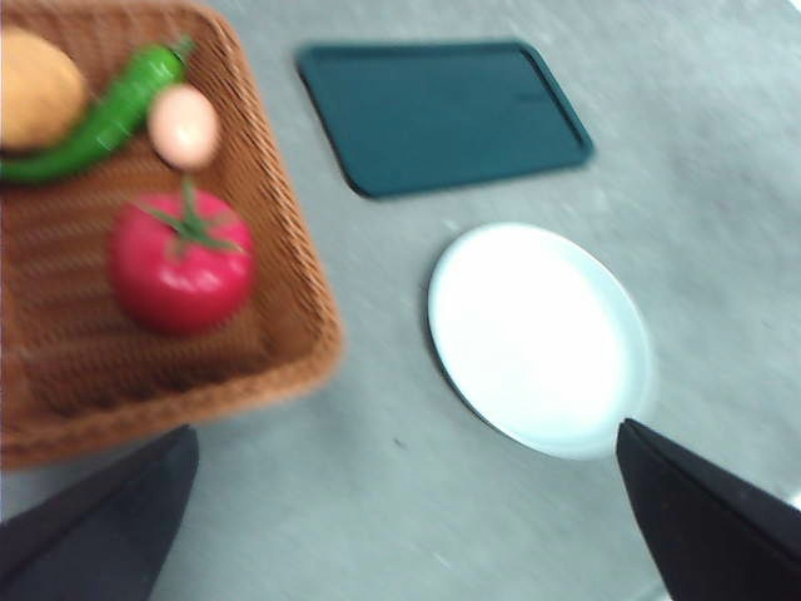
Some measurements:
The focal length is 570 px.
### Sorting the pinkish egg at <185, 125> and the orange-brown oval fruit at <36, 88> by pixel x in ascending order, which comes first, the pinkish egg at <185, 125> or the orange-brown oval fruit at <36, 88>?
the orange-brown oval fruit

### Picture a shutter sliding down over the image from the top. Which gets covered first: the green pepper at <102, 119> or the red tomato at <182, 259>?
the green pepper

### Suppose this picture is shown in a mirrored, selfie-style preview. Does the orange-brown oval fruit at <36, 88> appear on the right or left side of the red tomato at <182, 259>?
right

